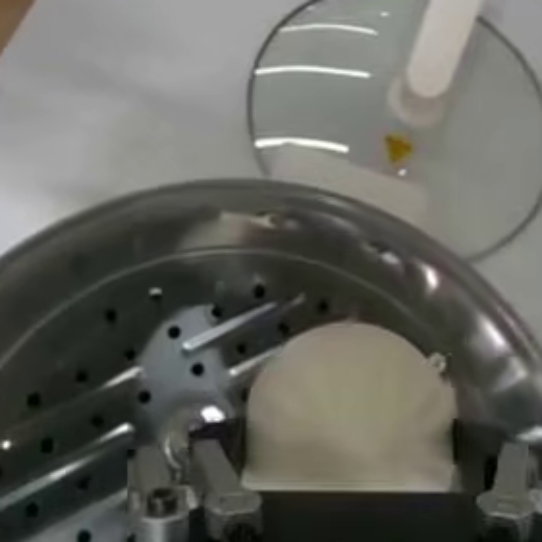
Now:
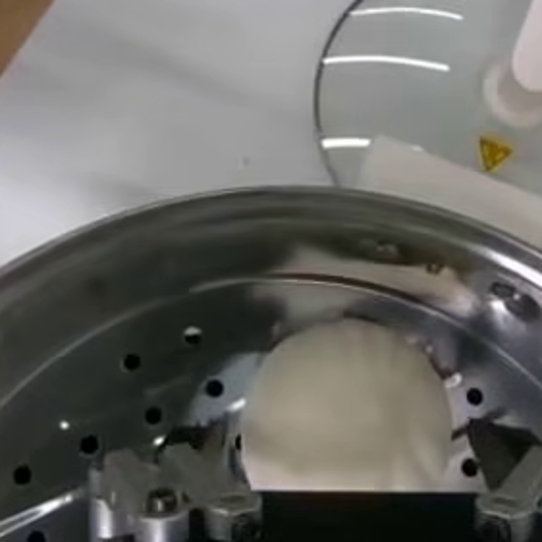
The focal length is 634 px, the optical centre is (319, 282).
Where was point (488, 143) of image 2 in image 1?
[393, 141]
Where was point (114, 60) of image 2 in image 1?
[74, 79]
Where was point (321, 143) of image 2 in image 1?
[254, 143]
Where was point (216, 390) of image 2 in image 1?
[175, 333]
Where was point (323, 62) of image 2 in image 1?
[254, 73]
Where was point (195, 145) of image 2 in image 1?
[148, 149]
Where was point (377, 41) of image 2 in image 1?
[303, 53]
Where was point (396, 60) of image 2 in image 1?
[316, 72]
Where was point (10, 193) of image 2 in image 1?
out of view
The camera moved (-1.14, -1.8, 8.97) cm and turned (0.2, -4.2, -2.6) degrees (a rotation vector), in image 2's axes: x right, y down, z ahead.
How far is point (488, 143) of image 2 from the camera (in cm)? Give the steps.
In image 1: (393, 141)
Lens distortion: small
Corrected for the turn = (393, 141) rotated by (-0.2, 4.2, 2.6) degrees = (447, 146)
Parallax in x = 447 - 488 = -41 px
Pixels from centre = 447 - 319 = 128 px
Depth = (focal length * move right - pixels from centre * move ahead) / parallax = (634 * (-1.14) - 128 * 8.97) / (-41) = (-722.76 - 1148.16) / (-41) = -1870.92 / (-41) = 45.6 cm
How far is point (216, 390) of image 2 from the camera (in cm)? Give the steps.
In image 1: (175, 333)
Lens distortion: small
Corrected for the turn = (175, 333) rotated by (-0.2, 4.2, 2.6) degrees = (221, 329)
Parallax in y = 329 - 390 = -61 px
Pixels from centre = 329 - 282 = 47 px
Depth = (focal length * move down - pixels from centre * move ahead) / parallax = (634 * (-1.8) - 47 * 8.97) / (-61) = (-1141.2 - 421.59) / (-61) = -1562.79 / (-61) = 25.6 cm
